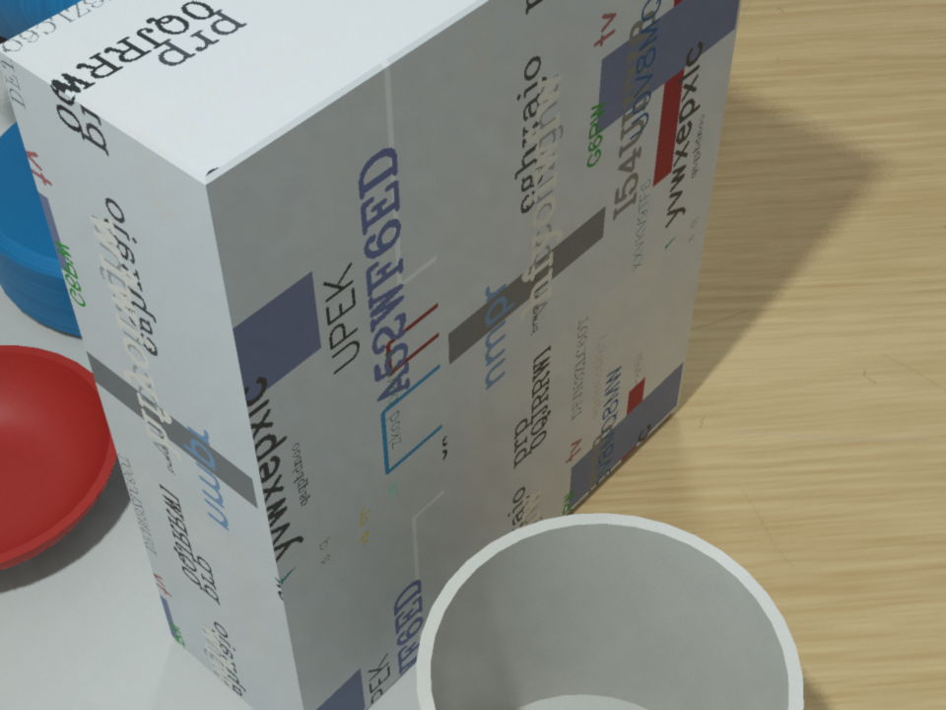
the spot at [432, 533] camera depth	14.3 in
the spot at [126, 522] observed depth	17.0 in
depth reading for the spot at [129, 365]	11.9 in
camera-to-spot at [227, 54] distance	10.0 in
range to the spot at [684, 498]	17.3 in
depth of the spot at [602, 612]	14.0 in
